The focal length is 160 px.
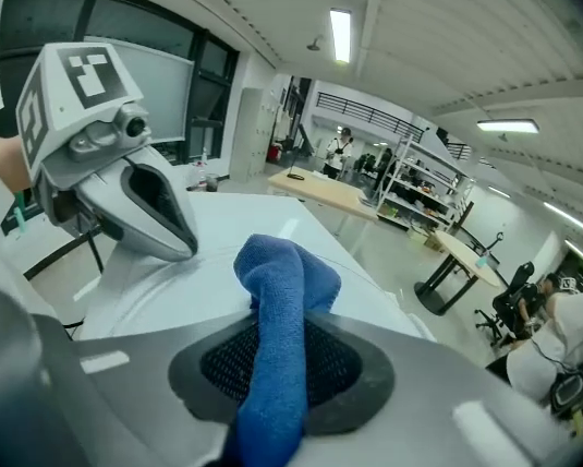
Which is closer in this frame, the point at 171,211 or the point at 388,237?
the point at 171,211

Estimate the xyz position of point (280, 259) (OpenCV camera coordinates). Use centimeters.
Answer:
(-0.7, 1.6, 9.9)

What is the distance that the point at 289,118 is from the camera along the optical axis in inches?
155.56

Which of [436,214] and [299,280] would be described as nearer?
[299,280]

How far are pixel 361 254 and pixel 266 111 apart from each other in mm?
3060

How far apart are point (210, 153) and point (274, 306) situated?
3.715 meters

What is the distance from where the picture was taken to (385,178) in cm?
342.0

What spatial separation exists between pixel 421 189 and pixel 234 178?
13.187 ft

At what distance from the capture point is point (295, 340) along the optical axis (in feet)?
0.223

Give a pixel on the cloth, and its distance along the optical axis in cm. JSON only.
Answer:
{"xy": [280, 282], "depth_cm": 8.6}

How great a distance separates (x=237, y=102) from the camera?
243.2 cm

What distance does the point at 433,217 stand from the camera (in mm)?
3183

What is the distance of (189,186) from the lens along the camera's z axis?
230.1cm

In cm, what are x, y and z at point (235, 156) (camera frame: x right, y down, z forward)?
(-109.9, -152.3, 295.8)

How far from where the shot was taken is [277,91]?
3.448 metres

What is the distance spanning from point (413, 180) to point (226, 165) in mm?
4176

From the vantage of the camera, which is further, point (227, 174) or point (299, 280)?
point (227, 174)

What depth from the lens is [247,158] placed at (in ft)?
9.621
